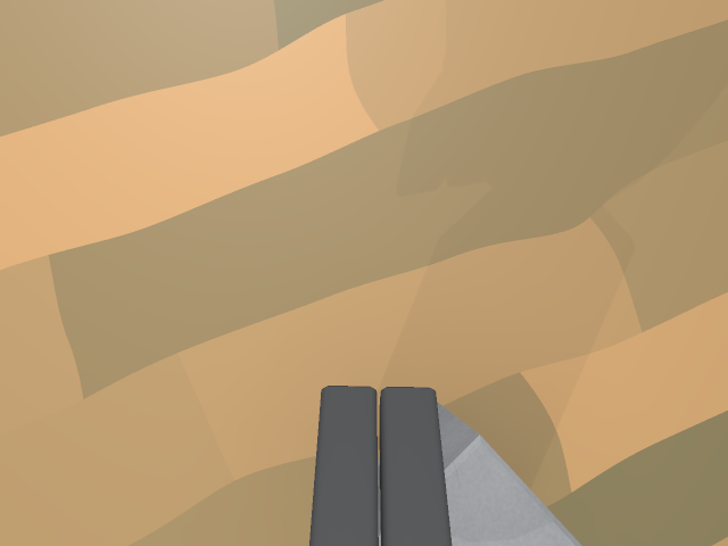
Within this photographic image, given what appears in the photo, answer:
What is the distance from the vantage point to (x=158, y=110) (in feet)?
0.415

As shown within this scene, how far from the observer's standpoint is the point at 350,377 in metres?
0.130

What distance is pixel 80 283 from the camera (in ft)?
0.404

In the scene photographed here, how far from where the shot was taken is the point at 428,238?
0.133 meters

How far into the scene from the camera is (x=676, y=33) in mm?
143

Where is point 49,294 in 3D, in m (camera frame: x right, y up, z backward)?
(-0.069, -0.005, -0.122)

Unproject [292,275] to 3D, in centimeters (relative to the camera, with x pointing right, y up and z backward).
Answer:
(-1.6, -0.1, -12.9)

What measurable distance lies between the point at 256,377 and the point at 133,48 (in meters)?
0.079

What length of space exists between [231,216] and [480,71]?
6.9 cm

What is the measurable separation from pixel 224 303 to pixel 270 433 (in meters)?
0.031

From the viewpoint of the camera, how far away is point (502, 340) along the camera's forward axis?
5.31 inches

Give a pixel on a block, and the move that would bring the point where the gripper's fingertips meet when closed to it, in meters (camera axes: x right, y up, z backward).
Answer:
(488, 495), offset (0.020, -0.016, 0.003)

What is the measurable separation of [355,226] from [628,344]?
7.3cm

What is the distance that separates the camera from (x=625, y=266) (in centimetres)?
13.9

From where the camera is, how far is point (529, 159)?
0.450ft
